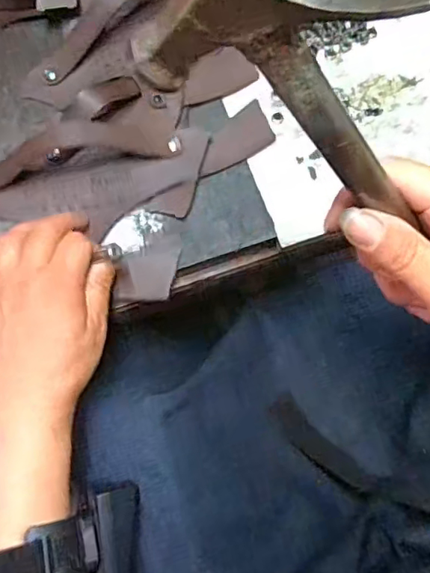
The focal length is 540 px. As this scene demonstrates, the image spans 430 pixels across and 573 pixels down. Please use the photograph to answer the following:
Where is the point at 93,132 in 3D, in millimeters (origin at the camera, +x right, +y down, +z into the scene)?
(-102, -130, 456)

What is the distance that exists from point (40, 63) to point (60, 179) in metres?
0.121

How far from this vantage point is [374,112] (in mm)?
484

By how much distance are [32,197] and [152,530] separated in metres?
0.278

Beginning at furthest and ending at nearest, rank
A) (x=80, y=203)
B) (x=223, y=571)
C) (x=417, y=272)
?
(x=80, y=203) → (x=223, y=571) → (x=417, y=272)

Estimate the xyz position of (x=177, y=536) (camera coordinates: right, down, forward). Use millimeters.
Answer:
(-27, 184, 408)

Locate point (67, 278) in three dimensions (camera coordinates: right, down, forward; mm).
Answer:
(-103, -6, 386)

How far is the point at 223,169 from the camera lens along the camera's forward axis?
1.518 ft

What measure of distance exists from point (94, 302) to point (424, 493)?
0.305 meters

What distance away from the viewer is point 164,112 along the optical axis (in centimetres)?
46.5

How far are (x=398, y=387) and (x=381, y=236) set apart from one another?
0.956ft

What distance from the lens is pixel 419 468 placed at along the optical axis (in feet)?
1.482

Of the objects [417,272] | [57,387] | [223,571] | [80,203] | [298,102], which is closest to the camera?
[298,102]

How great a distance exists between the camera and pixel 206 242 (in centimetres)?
44.6

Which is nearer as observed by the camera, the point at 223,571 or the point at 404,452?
the point at 223,571

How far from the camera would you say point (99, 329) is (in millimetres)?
395

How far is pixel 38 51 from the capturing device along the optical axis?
0.494 metres

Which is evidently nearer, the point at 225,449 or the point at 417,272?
the point at 417,272

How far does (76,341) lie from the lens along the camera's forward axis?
1.251 ft

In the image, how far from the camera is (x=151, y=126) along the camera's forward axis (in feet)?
1.501

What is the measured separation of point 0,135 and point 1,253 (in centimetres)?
13.5

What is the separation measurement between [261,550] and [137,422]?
136 millimetres

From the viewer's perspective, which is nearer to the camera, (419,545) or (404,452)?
(419,545)
